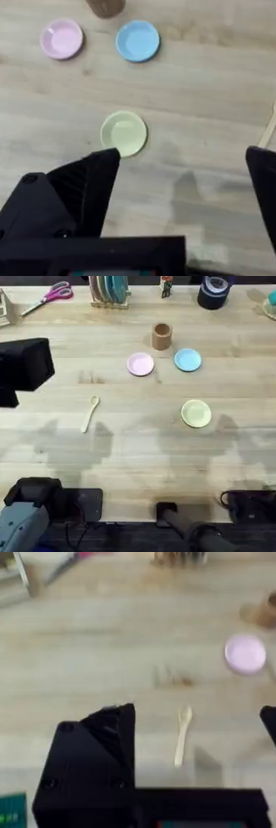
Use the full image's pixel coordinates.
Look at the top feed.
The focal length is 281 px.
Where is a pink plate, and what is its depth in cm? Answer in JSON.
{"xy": [61, 40], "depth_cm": 52.1}
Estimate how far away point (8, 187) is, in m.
0.48
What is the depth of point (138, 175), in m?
0.47
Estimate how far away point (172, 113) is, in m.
0.49
